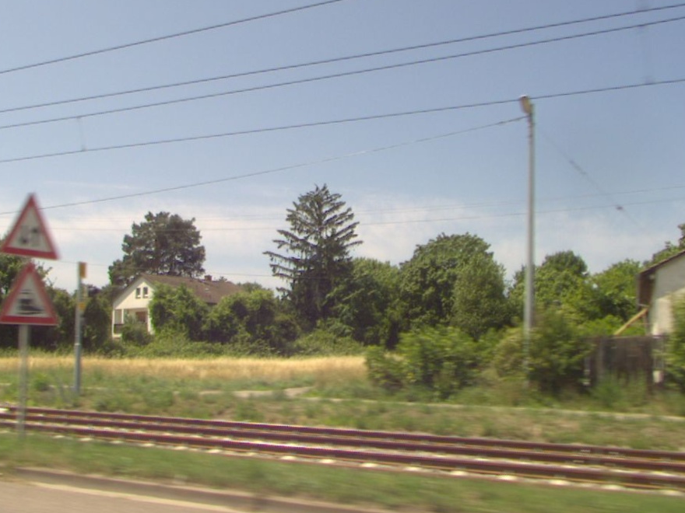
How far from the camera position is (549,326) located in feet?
71.4

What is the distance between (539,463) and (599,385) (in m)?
11.0

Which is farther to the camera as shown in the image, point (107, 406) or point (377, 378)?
point (377, 378)

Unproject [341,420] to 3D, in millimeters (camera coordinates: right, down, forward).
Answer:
(-43, 3251, 15567)

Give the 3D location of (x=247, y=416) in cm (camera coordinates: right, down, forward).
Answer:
(-207, 331, 1617)

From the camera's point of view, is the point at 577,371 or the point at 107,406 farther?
the point at 577,371

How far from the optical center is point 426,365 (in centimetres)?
2205

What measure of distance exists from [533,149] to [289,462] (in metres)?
14.8

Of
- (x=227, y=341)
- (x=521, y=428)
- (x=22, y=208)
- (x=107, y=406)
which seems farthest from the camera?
(x=227, y=341)

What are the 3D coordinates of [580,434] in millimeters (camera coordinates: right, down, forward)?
(4213, 3085, 14119)

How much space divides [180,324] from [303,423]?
198 ft

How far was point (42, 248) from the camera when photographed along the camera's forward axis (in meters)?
8.68

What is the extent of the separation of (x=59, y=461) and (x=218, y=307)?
7065cm

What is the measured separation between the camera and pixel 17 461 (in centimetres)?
747

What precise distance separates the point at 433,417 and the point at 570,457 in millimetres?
3932

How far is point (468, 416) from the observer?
1522 cm

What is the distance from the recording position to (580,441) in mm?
13992

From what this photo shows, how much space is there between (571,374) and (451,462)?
12196 millimetres

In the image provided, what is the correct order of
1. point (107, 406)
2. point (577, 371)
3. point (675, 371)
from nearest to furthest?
point (107, 406) → point (675, 371) → point (577, 371)

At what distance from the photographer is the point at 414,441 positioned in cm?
1402

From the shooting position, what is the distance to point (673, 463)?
12.6m

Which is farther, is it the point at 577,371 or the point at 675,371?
the point at 577,371

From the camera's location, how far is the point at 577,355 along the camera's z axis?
72.9 feet
